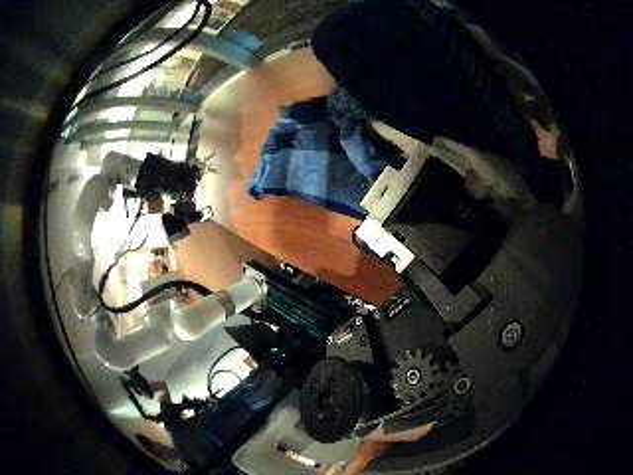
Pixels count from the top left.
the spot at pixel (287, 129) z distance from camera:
27.8 cm
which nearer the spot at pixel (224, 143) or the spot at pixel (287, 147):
the spot at pixel (287, 147)
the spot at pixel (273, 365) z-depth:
34.0 cm
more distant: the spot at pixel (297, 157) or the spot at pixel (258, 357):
the spot at pixel (258, 357)
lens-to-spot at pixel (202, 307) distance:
35.0 cm
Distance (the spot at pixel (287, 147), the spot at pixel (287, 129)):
4.2 cm
